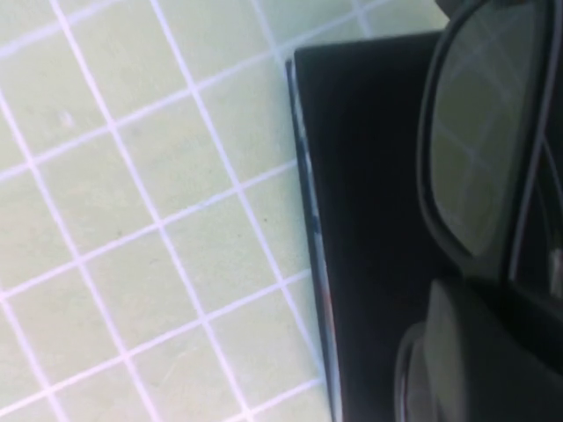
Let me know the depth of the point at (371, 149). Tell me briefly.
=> 221mm.
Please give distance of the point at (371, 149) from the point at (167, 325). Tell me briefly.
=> It comes to 122mm.
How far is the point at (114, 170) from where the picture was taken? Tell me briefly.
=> It's 244mm away.
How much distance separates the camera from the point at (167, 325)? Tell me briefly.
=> The depth is 248mm.
